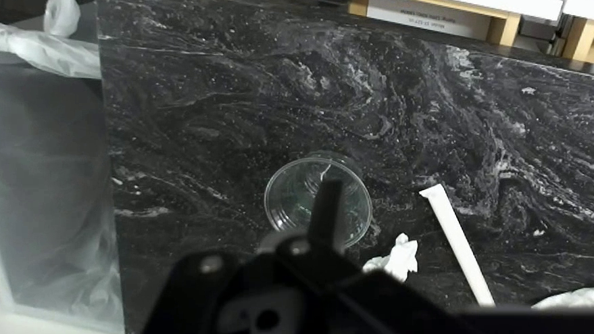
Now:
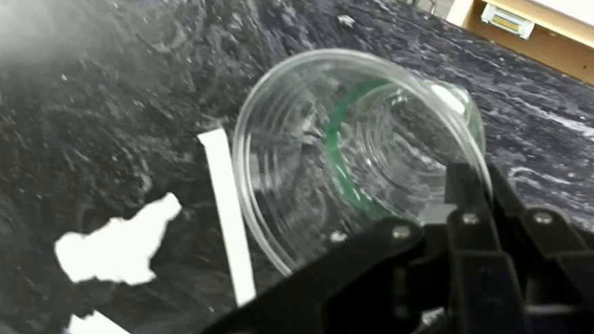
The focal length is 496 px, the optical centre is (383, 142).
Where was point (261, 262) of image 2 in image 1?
[480, 260]
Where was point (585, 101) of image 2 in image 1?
out of view
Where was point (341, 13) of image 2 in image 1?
[524, 86]
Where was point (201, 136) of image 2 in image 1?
[422, 192]
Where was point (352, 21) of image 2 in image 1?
[533, 91]
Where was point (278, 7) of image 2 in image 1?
[469, 90]
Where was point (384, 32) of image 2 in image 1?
[560, 94]
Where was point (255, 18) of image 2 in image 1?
[450, 101]
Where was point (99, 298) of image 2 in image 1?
hidden
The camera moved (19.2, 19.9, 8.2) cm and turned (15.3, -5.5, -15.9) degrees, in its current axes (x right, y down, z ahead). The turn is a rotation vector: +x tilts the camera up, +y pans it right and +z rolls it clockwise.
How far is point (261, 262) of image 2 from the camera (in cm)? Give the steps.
Same point in image 1: (480, 260)
Lens distortion: small
With the camera's turn undone = (480, 260) rotated by (-15.3, 5.5, 15.9) degrees = (483, 450)
Parallax in x = 483 - 261 = 222 px
Pixels from centre = 483 - 383 = 100 px
Depth = (focal length * move right - pixels from centre * move ahead) / parallax = (496 * 19.2 - 100 * 8.2) / 222 = (9523.2 - 820) / 222 = 8703.2 / 222 = 39.2 cm
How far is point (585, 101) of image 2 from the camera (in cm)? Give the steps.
Same point in image 1: out of view, so can't triangulate
Depth ≈ 31.1 cm
